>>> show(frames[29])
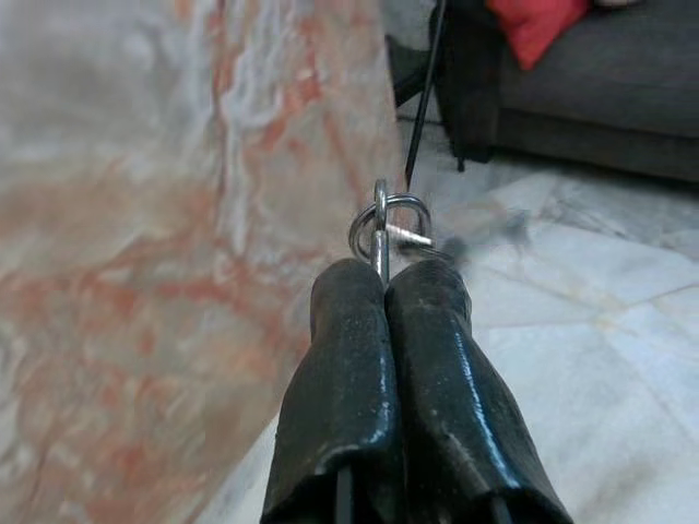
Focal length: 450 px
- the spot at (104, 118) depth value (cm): 36.4
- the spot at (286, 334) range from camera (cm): 64.0
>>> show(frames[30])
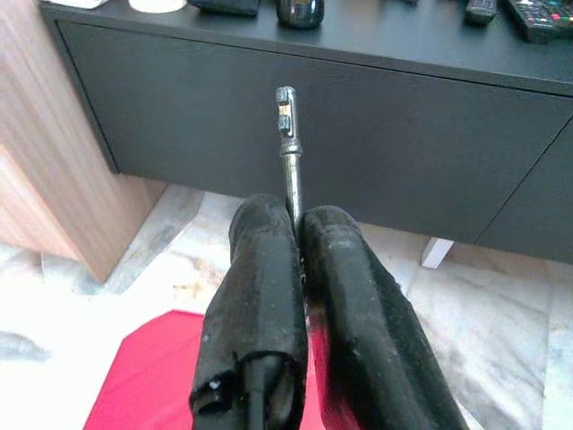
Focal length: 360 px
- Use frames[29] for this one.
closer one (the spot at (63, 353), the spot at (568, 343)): spot at (63, 353)
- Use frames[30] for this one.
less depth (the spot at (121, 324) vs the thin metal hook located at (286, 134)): thin metal hook located at (286, 134)
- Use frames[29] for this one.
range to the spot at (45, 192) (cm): 34.2
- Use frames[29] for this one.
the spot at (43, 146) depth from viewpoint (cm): 33.3
